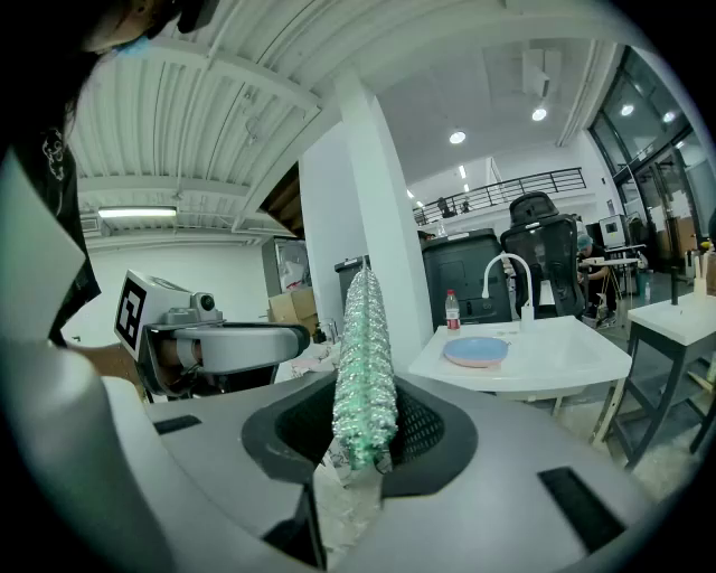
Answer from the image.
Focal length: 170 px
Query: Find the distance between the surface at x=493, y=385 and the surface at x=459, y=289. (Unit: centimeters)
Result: 74.6 cm
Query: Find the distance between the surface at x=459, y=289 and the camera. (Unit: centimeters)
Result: 100.5 cm
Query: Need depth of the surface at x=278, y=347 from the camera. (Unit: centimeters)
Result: 11.0 cm
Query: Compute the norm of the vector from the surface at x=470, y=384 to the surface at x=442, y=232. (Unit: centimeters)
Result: 89.9 cm
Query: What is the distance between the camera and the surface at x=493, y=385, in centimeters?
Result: 35.9 cm
